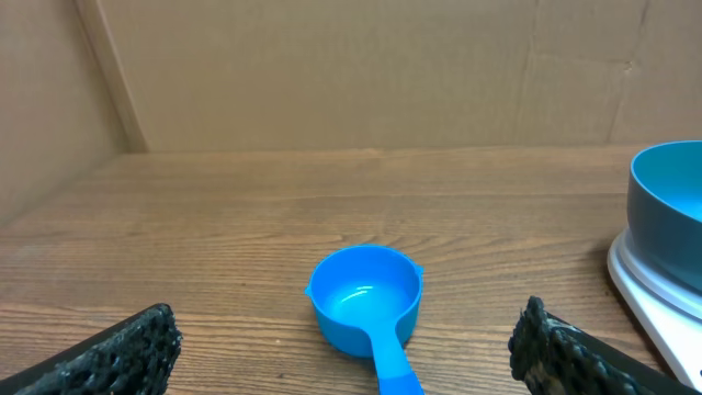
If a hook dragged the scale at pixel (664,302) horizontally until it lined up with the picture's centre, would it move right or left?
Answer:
left
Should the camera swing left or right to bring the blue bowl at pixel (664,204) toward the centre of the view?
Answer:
right
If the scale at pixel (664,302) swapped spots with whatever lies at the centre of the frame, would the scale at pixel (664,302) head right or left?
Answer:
left
